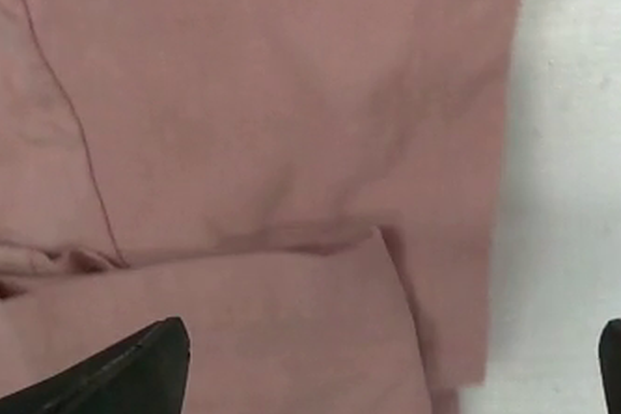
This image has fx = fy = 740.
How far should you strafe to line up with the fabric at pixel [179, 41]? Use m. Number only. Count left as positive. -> +0.080
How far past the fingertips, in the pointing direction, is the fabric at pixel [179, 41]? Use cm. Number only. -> 15.2
